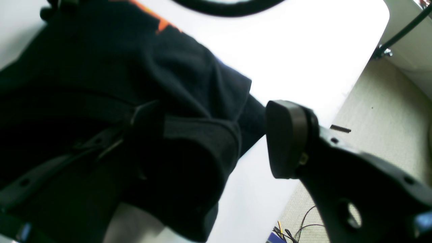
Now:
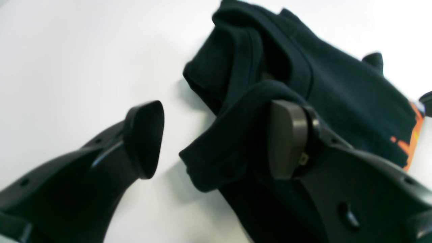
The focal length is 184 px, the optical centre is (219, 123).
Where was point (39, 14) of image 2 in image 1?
out of view
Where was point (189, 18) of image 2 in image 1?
out of view
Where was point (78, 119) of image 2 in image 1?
out of view
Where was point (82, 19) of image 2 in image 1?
out of view
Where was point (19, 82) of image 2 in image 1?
out of view
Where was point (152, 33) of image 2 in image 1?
out of view
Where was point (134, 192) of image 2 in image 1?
out of view
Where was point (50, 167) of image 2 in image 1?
on the gripper
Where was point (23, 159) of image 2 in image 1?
out of view
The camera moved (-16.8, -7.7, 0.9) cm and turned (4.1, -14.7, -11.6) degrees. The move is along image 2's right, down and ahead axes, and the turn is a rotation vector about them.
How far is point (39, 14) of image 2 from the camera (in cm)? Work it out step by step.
Match in image 1: out of view, so can't triangulate
Depth: about 28.5 cm
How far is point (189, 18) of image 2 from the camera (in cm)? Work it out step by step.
Match in image 1: out of view, so can't triangulate
Depth: about 26.8 cm
